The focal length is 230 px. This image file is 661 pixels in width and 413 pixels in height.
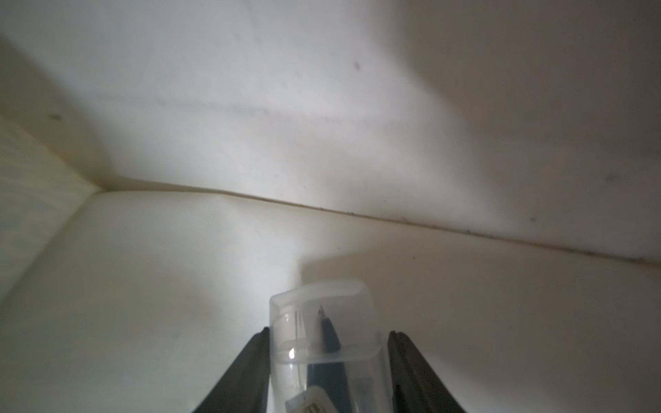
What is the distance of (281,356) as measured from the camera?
9.2 centimetres

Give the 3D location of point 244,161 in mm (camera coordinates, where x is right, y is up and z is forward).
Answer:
(-35, 20, 100)

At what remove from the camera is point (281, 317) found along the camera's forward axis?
102 millimetres

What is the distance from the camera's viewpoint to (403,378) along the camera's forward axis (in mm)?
76

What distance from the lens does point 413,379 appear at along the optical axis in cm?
6.9

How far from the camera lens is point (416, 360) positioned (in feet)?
0.246

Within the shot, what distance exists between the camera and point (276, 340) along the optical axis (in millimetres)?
97

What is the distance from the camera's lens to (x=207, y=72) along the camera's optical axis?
63 mm

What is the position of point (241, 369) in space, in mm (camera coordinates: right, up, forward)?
(-26, -45, 71)

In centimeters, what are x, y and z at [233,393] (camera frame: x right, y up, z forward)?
(-2.5, -4.6, 6.3)

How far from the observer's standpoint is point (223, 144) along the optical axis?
0.090 metres

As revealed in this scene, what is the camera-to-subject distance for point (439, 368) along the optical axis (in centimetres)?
12.1
